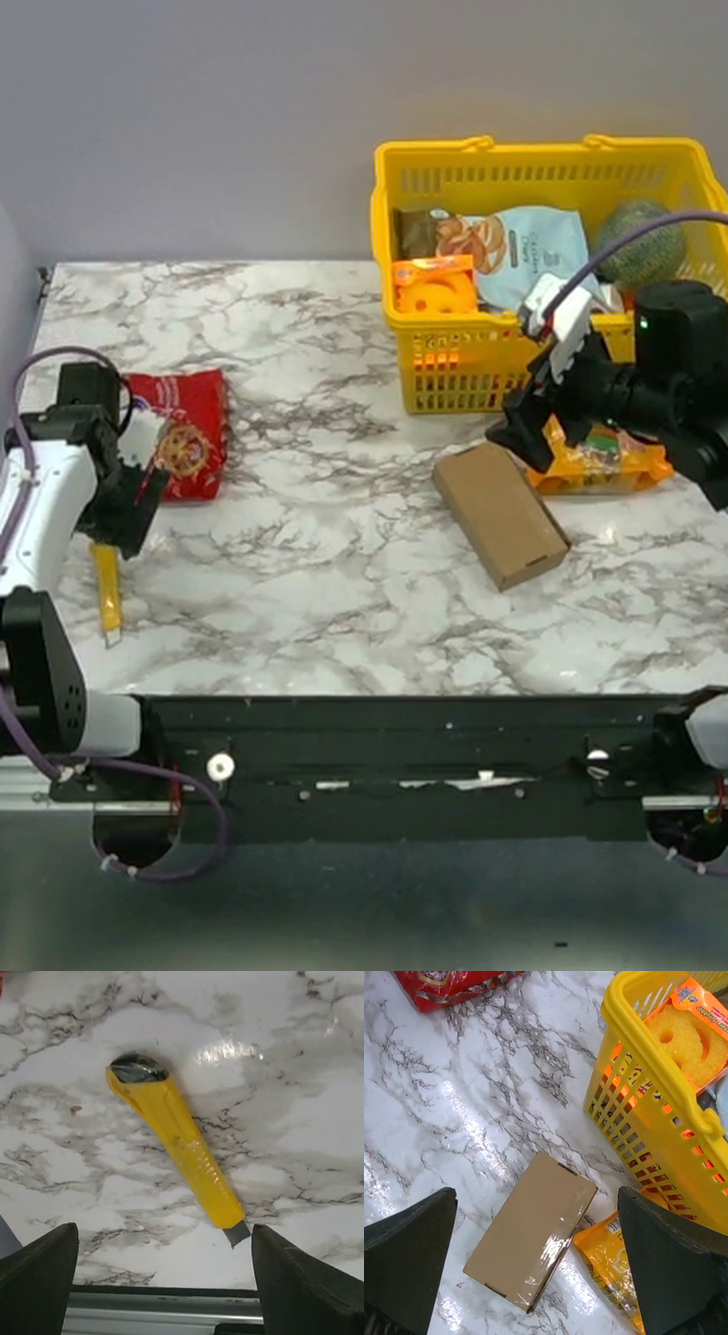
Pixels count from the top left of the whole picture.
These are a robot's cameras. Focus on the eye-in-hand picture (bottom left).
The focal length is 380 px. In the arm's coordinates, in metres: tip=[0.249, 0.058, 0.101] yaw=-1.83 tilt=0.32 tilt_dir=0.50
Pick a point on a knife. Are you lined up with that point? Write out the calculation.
Knife: at (177, 1152)
Spot straight below the gripper: (201, 1127)
Offset right in the picture ≈ -0.013 m
Offset up in the picture ≈ -0.015 m
Picture right, in the arm's axes = (cos(yaw), sin(yaw)) = (cos(-1.83), sin(-1.83)) = (-0.256, -0.967)
Picture up, in the arm's axes = (-sin(yaw), cos(yaw)) = (0.967, -0.256)
Move = offset right * picture right + offset up * picture up = -0.013 * (-0.256, -0.967) + (-0.015) * (0.967, -0.256) = (-0.011, 0.016) m
Target = tip + move = (0.249, 0.058) + (-0.011, 0.016) = (0.238, 0.074) m
Length of the move = sqrt((-0.011)^2 + 0.016^2) = 0.019 m
Lined up (within 0.02 m)? 0.019 < 0.02, so yes
